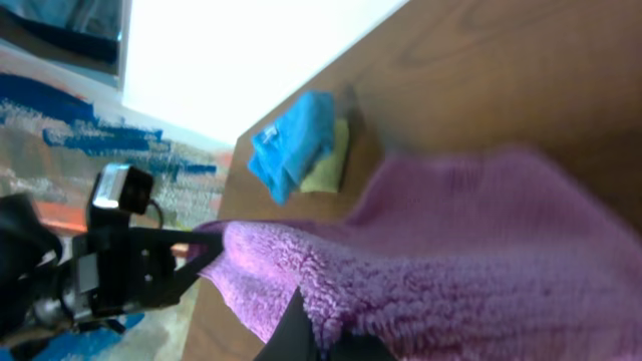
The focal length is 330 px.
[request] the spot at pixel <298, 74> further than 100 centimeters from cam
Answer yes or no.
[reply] no
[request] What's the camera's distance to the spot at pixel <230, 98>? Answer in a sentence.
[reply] The depth is 90.4 centimeters.
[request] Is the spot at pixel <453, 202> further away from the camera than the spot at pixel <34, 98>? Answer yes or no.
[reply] no
